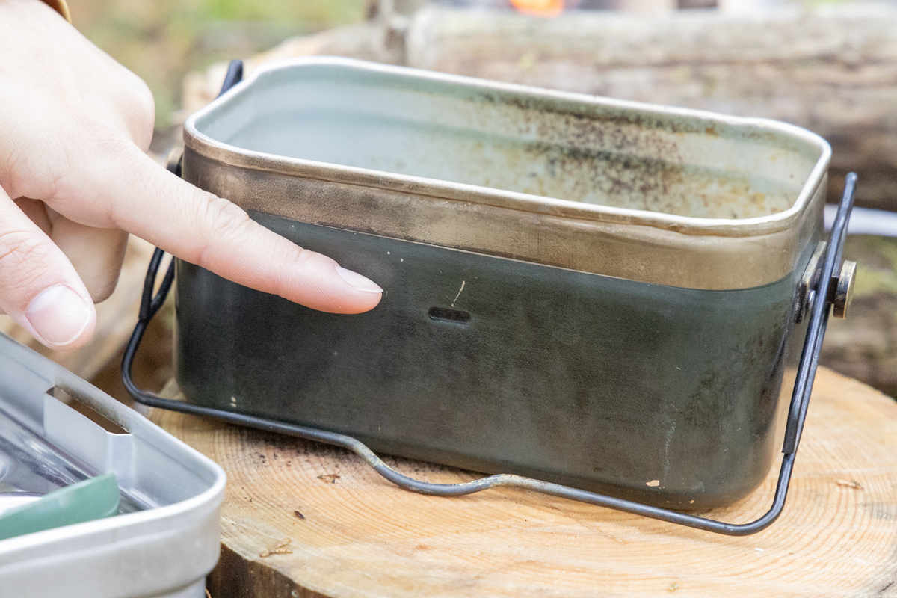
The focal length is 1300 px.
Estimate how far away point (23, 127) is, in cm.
34.7
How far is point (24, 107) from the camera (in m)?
0.351
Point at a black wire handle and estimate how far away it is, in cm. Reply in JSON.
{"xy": [519, 481], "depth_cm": 35.9}
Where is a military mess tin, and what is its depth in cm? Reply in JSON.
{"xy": [514, 278], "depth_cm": 34.6}
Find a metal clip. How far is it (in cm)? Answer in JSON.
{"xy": [808, 282], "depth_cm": 35.6}
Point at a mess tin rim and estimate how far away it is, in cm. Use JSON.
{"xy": [507, 196], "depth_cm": 33.9}
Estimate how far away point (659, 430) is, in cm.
34.8
